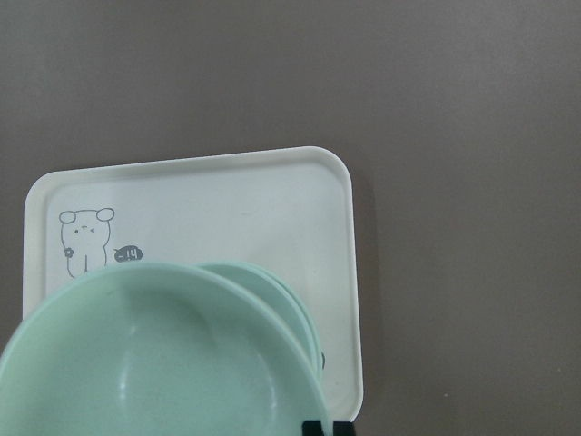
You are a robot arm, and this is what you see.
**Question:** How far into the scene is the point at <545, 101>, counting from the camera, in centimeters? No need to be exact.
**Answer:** 31cm

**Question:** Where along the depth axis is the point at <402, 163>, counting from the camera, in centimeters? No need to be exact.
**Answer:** 33cm

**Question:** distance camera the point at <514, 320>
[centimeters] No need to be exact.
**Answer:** 30cm

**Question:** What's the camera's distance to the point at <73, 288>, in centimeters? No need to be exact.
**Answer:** 19cm

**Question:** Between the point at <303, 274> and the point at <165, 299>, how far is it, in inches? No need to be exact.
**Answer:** 6in

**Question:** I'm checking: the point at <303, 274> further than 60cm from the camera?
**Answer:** No

